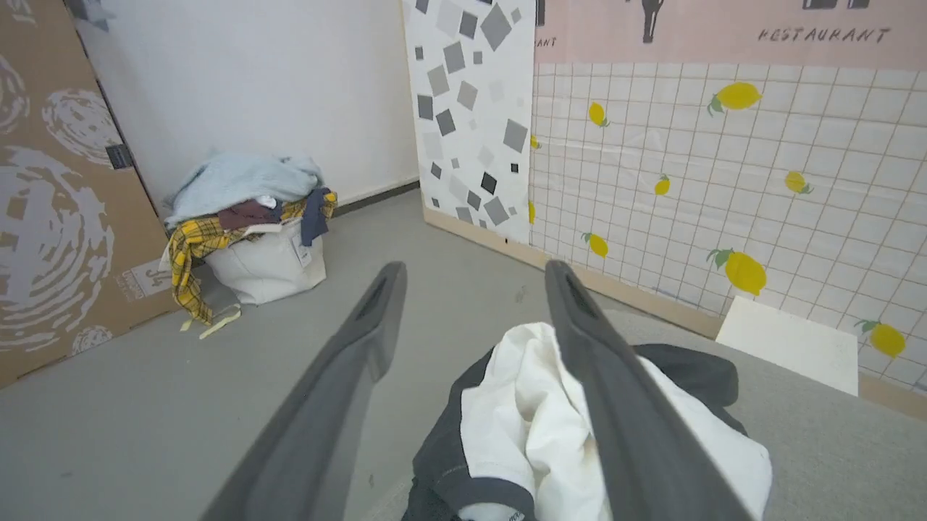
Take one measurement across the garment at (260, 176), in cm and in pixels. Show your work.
Actual size ~ 44.9 cm
Edges: (173, 196), (315, 164)
Size in pixels = sqrt((315 - 173)**2 + (196 - 164)**2) = 146 px
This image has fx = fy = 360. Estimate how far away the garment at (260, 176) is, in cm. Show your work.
Distance from the camera = focal length * actual size / size in pixels = 360 * 44.9 / 146 = 110.7 cm
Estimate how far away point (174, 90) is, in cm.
114.2
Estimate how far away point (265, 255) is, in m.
1.055
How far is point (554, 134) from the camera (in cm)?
97.6
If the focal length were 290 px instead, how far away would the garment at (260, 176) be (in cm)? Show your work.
Distance from the camera = focal length * actual size / size in pixels = 290 * 44.9 / 146 = 89.2 cm
